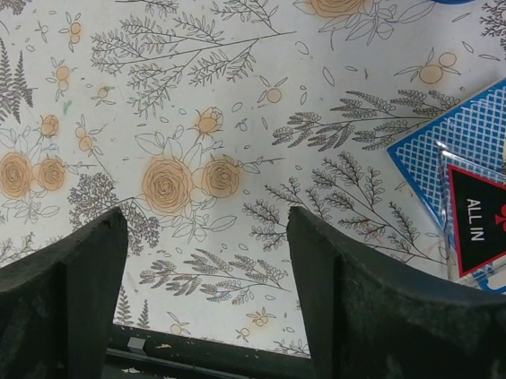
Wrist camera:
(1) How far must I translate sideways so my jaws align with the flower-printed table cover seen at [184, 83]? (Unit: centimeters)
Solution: left by 1.7
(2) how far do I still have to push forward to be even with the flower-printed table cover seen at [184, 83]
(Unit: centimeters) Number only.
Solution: 13.8
